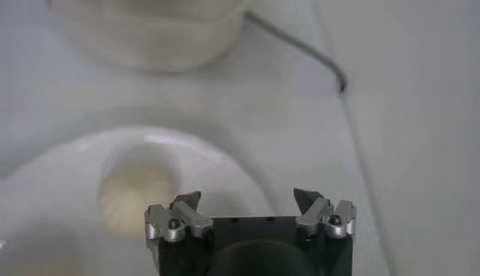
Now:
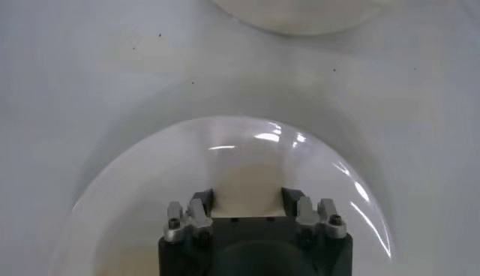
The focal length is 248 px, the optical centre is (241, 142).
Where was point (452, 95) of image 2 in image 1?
[299, 92]
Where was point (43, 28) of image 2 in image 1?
out of view
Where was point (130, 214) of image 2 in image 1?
[34, 219]
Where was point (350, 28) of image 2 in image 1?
[217, 55]
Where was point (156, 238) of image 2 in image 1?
[64, 239]
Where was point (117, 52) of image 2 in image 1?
[19, 86]
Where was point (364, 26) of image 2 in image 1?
[227, 53]
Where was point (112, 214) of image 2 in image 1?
[13, 221]
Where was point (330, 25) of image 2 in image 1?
[201, 54]
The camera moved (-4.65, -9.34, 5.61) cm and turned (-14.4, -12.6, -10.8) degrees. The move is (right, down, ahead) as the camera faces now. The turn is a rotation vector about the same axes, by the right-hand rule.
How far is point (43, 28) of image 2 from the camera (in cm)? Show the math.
Same point in image 1: out of view, so can't triangulate
Depth by eye ≈ 24.9 cm
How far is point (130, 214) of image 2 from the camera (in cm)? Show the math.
Same point in image 1: (34, 219)
Lens distortion: small
Corrected for the turn = (34, 219) rotated by (14.4, 12.6, 10.8) degrees = (113, 120)
Disparity in y = 120 - 214 = -94 px
Pixels from centre = 120 - 142 = -22 px
Depth = (focal length · move down - pixels from centre · move ahead) / disparity = (248 · (-9.34) - (-22) · 5.61) / (-94) = (-2316.32 - (-123.42)) / (-94) = -2192.9 / (-94) = 23.3 cm
